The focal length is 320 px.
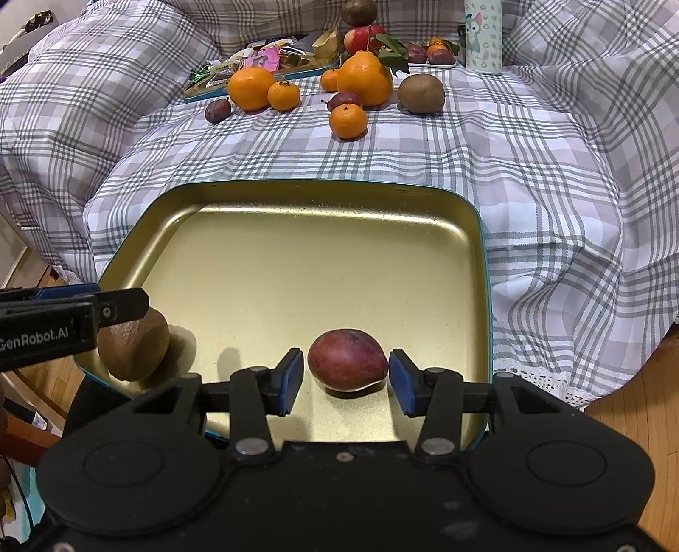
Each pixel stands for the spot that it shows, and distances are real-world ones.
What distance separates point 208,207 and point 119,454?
29.3 cm

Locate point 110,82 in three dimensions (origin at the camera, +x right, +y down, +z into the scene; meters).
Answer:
(-0.411, -0.341, 0.351)

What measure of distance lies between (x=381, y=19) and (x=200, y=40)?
1.301 feet

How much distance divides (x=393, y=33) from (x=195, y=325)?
0.614 meters

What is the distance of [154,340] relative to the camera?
0.605 ft

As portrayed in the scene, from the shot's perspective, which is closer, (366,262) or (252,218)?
(366,262)

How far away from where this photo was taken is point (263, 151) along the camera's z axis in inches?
12.56

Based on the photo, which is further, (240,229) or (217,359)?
(240,229)

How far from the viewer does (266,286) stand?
238 millimetres

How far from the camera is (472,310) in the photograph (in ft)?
0.657

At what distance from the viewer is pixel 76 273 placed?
0.418 metres

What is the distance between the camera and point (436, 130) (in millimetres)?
302

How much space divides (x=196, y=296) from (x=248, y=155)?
172 millimetres

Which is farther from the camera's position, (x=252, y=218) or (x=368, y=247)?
(x=252, y=218)

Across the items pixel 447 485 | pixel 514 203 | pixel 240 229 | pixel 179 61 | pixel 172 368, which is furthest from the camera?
pixel 179 61

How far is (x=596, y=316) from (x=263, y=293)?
0.302m

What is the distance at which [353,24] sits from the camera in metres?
0.409

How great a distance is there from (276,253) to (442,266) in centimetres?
13.3

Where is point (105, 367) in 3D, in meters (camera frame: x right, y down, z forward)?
(-0.205, 0.075, 0.203)

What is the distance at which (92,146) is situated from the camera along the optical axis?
36.6 cm

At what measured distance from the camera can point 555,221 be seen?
0.218 m

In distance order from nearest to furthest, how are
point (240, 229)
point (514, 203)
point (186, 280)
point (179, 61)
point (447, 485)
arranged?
point (447, 485)
point (514, 203)
point (186, 280)
point (240, 229)
point (179, 61)

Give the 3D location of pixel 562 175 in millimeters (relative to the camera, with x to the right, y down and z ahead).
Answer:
(205, -98, 238)
